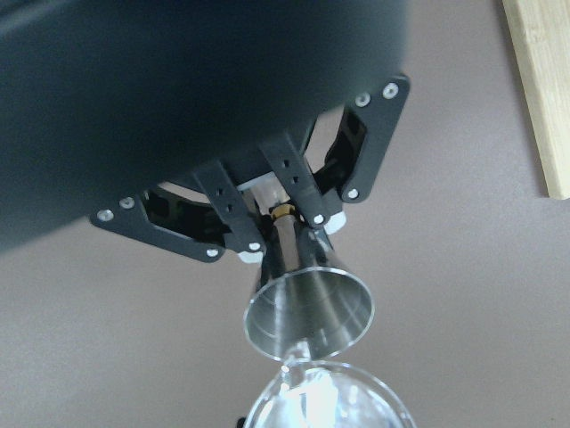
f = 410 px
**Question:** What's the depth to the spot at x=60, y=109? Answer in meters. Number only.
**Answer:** 0.07

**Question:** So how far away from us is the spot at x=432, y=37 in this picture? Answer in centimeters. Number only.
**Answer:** 35

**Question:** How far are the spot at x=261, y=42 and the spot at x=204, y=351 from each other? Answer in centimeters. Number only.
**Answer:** 35

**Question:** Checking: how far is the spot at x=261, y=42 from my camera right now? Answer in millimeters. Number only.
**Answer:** 71

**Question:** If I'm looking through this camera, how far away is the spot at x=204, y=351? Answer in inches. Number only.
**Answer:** 15

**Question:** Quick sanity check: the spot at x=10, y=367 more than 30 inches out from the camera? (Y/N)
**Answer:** N

